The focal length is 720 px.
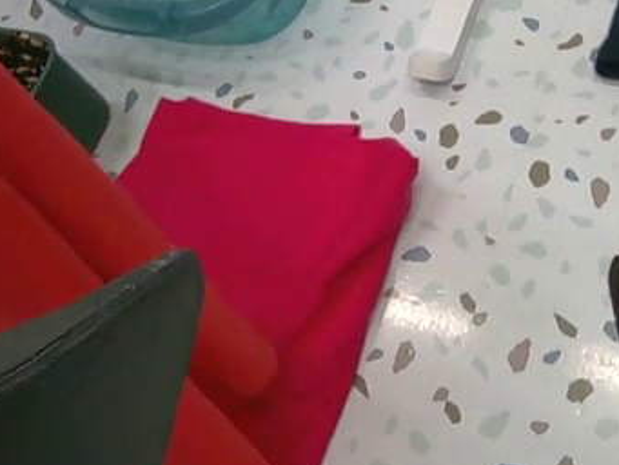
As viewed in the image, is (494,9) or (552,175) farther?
(494,9)

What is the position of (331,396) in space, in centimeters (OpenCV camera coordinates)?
(1.4, 10.1, 44.9)

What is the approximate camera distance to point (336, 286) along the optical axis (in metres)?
0.46

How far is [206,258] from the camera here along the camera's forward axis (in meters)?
0.52

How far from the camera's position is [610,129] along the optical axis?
0.44m

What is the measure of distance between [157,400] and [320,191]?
1.222ft

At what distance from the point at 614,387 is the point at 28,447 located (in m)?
0.37

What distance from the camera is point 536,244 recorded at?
43.8 cm

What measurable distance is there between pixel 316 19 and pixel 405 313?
0.26 metres

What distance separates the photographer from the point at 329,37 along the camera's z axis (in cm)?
56.4

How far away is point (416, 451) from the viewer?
425mm

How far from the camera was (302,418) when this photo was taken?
0.45 m

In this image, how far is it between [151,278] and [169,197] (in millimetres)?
422

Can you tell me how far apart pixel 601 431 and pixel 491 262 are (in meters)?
0.12

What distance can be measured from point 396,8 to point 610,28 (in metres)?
0.17

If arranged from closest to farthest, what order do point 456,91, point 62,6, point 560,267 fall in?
point 560,267 → point 456,91 → point 62,6

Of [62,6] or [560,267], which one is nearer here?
[560,267]

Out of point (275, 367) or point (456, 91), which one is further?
point (456, 91)

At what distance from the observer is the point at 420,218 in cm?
47.7

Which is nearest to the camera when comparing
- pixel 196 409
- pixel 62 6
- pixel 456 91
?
pixel 196 409

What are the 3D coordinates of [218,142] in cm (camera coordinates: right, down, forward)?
(-6.7, -6.8, 54.6)

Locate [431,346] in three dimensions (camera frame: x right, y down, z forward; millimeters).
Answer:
(76, 70, 443)

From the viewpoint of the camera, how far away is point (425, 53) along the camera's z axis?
1.629ft
